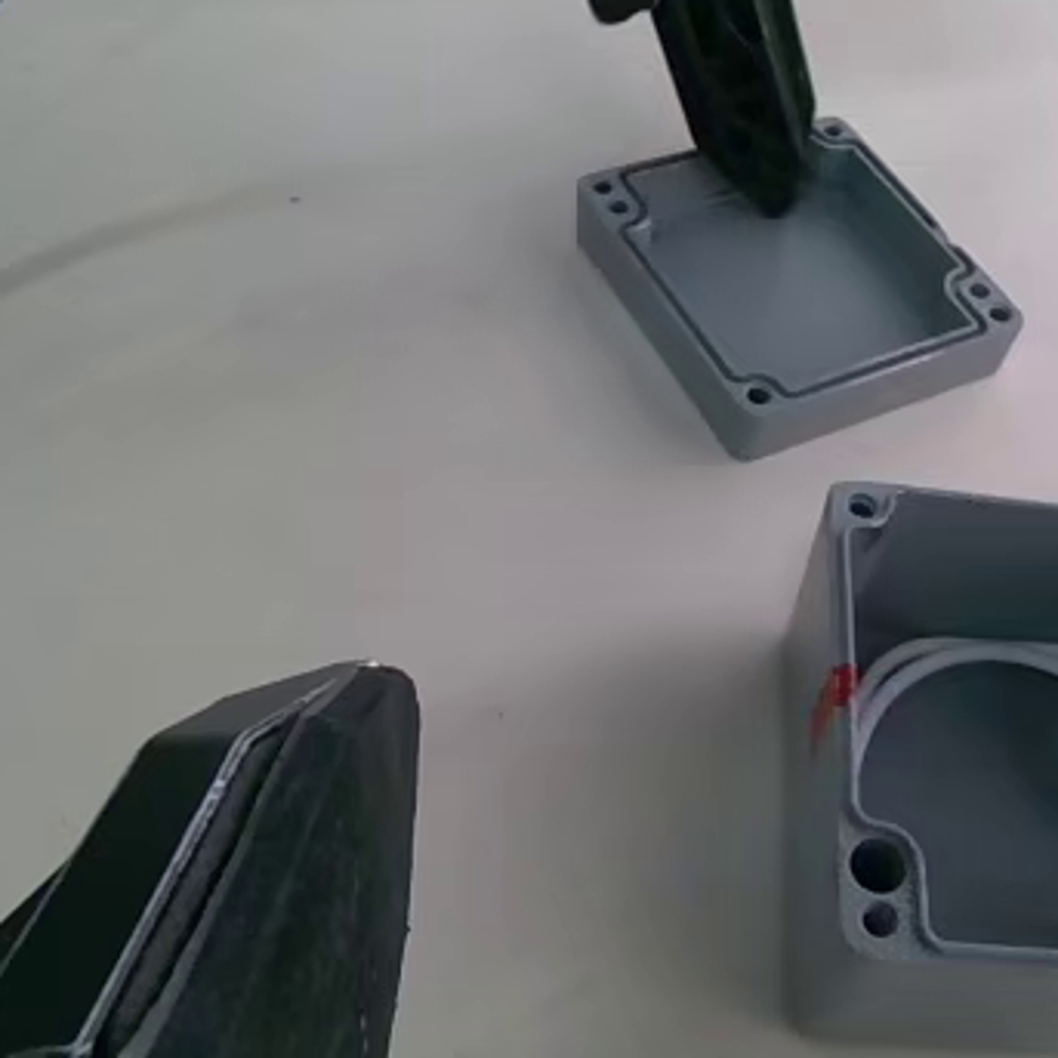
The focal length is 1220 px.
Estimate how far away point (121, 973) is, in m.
0.06
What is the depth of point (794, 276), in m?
0.27
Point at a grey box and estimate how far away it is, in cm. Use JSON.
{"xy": [806, 322], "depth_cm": 25.8}
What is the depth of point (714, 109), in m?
0.26
